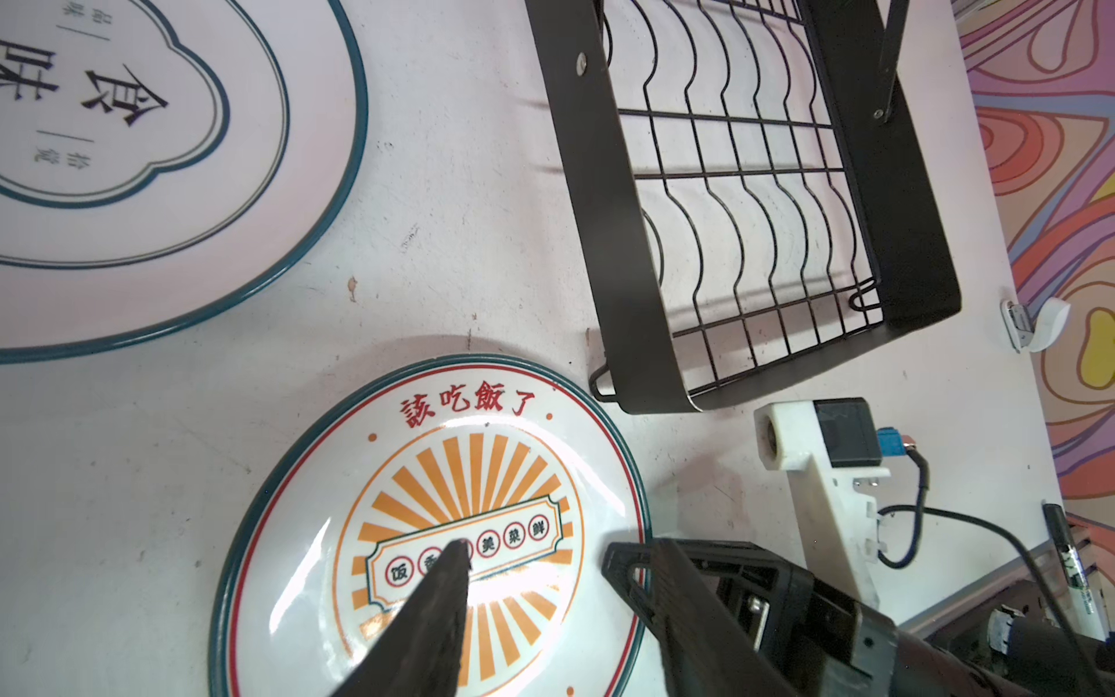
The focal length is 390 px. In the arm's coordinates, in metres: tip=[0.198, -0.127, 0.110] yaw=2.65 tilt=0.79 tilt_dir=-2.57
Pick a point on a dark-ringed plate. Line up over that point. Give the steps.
Dark-ringed plate: at (180, 289)
Spot straight below the gripper: (465, 502)
Error right in the image: about -0.111 m
Error up in the image: about 0.081 m
Image right, in the arm's axes = (cos(yaw), sin(yaw)) = (cos(2.65), sin(2.65)) = (-0.882, 0.472)
Image up, in the arm's axes = (-sin(yaw), cos(yaw)) = (-0.472, -0.882)
Move = error right * image right + error up * image up = -0.111 * (-0.882, 0.472) + 0.081 * (-0.472, -0.882) = (0.060, -0.124) m
New position = tip + move = (0.198, -0.127) + (0.060, -0.124) = (0.258, -0.251) m
Distance to move = sqrt(0.060^2 + (-0.124)^2) = 0.138 m
Lined up before the move (within 0.02 m)? 0.138 >= 0.02, so no
